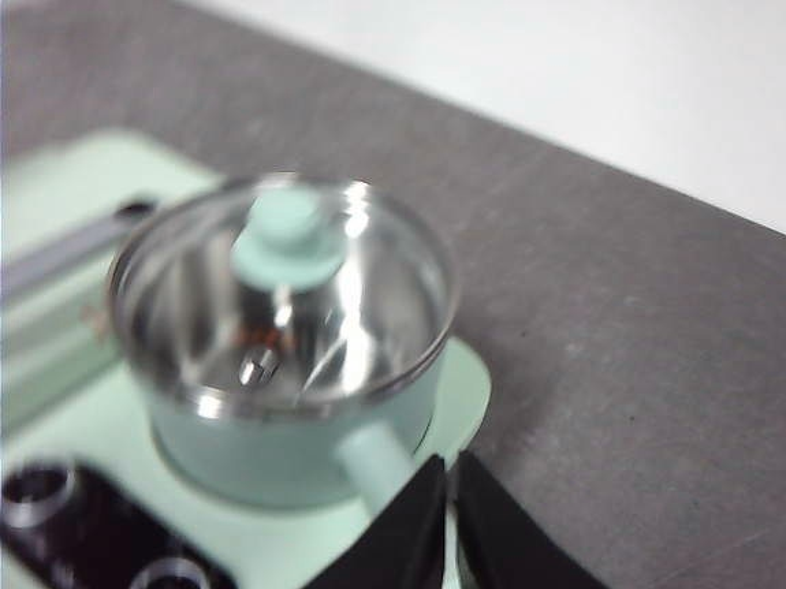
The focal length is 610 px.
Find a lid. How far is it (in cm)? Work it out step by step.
Position in the image: (283, 293)
Edge pixels: (109, 297), (457, 292)
Apparent size = √((457 - 109)² + (297 - 292)²) = 348 px
Real size ≈ 15.6 cm
Depth = focal length × real size / apparent size = 610 × 15.6 / 348 = 27.3 cm
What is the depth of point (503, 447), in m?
0.42
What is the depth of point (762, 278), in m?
0.58
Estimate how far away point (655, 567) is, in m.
0.37
